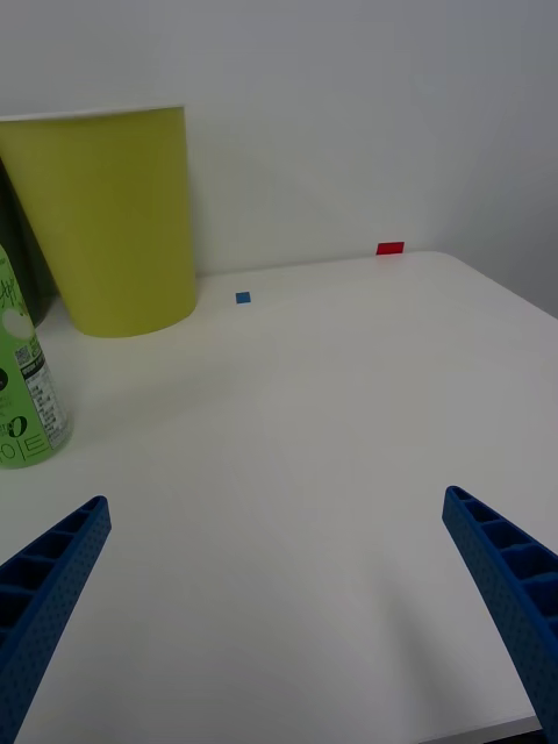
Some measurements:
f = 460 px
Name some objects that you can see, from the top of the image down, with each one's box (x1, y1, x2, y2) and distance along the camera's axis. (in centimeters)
yellow bucket: [0, 107, 195, 337], 43.6 cm
dark green object: [0, 160, 57, 326], 59.3 cm

